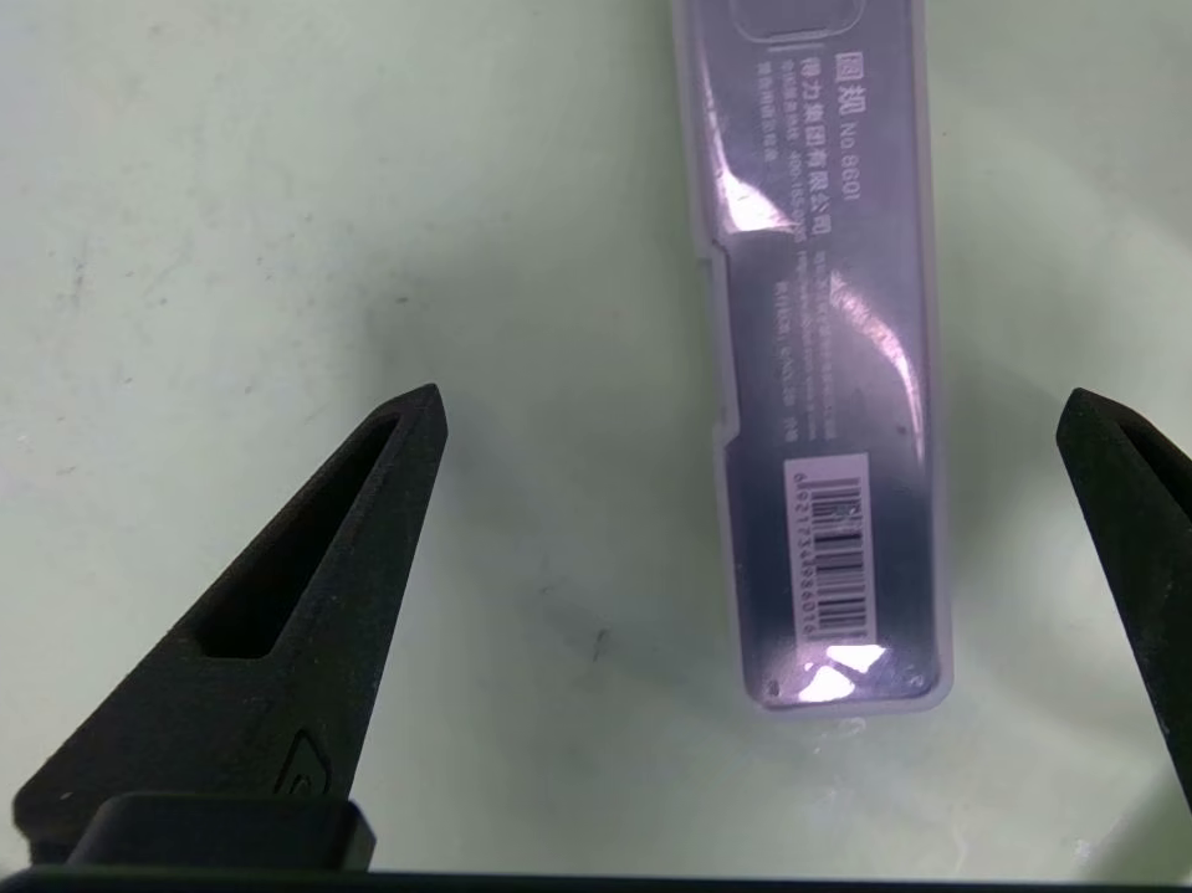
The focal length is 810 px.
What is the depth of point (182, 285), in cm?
13.9
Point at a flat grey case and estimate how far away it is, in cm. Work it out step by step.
Pixel: (827, 309)
Edges: (720, 359), (930, 346)
Size in pixels = sqrt((930 - 720)**2 + (359 - 346)**2) = 210 px
Physical size ~ 3.2 cm
Distance from the camera = focal length * physical size / size in pixels = 810 * 3.2 / 210 = 12.3 cm
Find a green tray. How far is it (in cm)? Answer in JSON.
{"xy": [188, 245], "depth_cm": 13.8}
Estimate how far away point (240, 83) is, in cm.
13.3
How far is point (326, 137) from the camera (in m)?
0.13
